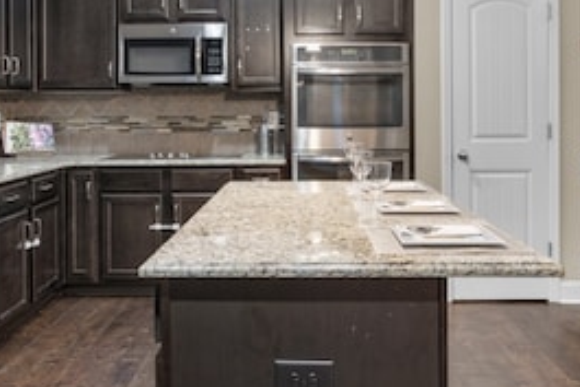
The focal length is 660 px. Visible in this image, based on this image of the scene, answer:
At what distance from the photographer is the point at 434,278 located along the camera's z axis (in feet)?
5.01

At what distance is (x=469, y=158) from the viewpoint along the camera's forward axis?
425 cm

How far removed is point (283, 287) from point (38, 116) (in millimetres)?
4093

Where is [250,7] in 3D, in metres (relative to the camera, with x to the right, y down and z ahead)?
(-0.28, -1.32, 4.55)

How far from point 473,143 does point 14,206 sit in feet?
9.14

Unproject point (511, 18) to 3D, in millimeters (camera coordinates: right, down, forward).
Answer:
(1424, -1134, 4152)

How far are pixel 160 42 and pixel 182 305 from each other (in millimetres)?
3385

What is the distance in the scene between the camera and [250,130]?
5.03 meters

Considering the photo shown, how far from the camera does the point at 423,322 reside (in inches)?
61.0

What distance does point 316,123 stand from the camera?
14.3ft

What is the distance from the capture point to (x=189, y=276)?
1.47 metres

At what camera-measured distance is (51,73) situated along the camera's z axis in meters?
4.72

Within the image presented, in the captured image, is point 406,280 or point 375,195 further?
point 375,195

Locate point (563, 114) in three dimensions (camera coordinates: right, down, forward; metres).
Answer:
(1.76, -0.52, 4.23)

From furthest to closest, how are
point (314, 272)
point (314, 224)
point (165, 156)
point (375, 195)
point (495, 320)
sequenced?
1. point (165, 156)
2. point (495, 320)
3. point (375, 195)
4. point (314, 224)
5. point (314, 272)

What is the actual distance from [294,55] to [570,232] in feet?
6.98

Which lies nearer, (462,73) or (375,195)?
(375,195)

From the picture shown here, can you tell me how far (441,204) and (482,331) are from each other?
1857mm

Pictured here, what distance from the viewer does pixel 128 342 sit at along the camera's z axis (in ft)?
12.1

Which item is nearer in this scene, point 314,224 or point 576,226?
point 314,224

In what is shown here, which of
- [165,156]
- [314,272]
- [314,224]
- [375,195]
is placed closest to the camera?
[314,272]

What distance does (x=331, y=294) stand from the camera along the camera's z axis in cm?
155

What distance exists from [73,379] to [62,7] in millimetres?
2730
